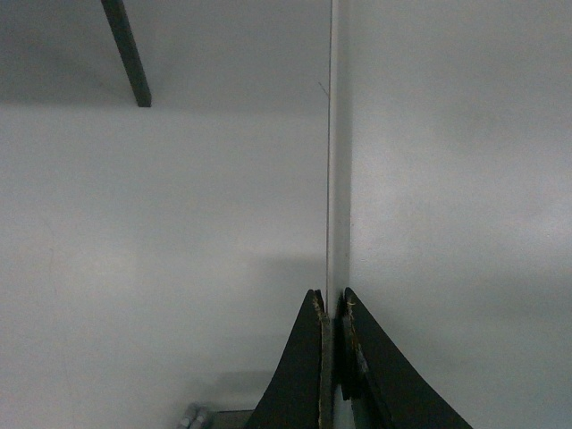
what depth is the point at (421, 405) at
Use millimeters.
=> Maybe 62 millimeters.
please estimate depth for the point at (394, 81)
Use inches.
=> Approximately 4.6 inches.
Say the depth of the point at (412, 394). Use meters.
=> 0.064 meters from the camera.
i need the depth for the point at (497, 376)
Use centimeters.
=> The depth is 10.5 centimeters.
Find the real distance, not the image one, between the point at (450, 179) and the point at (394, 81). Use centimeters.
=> Close to 3.7 centimeters.
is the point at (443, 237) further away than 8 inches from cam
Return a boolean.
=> false
